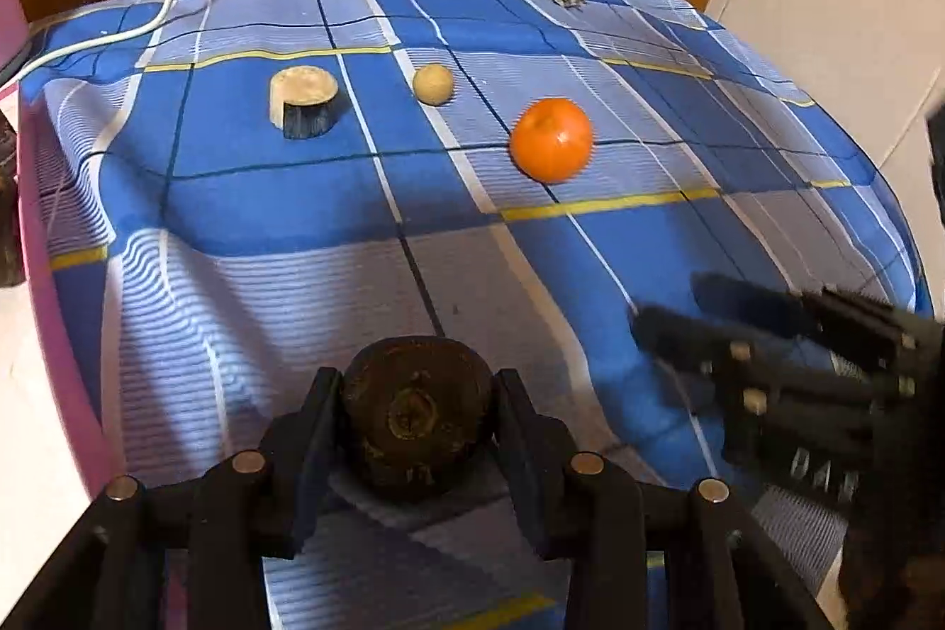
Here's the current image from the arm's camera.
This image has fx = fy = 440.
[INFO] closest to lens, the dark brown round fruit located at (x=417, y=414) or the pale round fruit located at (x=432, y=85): The dark brown round fruit
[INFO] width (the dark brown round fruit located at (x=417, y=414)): 3.6 cm
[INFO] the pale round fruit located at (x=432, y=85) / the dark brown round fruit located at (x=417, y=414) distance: 17.9 cm
